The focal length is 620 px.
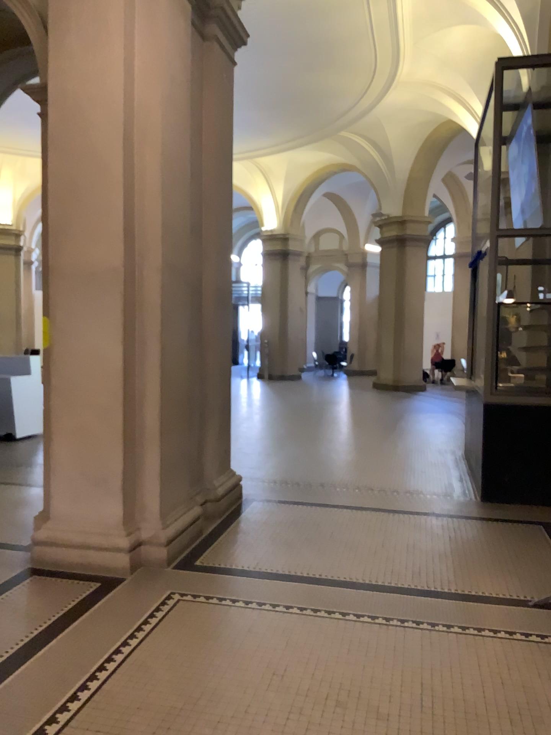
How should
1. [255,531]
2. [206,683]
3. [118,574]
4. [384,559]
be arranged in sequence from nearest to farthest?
[206,683]
[118,574]
[384,559]
[255,531]

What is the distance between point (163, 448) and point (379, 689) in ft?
7.60

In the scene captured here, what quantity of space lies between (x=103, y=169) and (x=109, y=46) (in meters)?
0.80

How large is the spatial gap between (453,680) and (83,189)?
348 centimetres

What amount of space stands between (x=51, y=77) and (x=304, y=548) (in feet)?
11.9

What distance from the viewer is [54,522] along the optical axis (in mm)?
4109

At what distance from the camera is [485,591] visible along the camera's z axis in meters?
3.78

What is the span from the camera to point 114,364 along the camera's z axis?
399cm

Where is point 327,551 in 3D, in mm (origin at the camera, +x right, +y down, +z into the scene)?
(373, 1354, 4352)

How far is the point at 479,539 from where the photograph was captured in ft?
15.2

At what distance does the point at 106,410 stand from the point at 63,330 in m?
0.61

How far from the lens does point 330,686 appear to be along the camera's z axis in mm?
2729

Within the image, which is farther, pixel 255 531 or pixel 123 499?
pixel 255 531

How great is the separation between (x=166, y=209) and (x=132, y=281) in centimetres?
55

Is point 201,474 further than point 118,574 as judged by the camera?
Yes

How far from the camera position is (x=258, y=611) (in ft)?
11.3

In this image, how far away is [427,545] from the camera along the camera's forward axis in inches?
177

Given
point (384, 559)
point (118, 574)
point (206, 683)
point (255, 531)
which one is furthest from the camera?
point (255, 531)

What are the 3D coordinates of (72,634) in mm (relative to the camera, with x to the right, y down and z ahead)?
(-1039, 1409, 3160)

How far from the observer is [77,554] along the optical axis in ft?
13.2

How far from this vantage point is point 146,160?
4.10 metres

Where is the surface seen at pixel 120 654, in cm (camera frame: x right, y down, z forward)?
(-74, 141, 295)
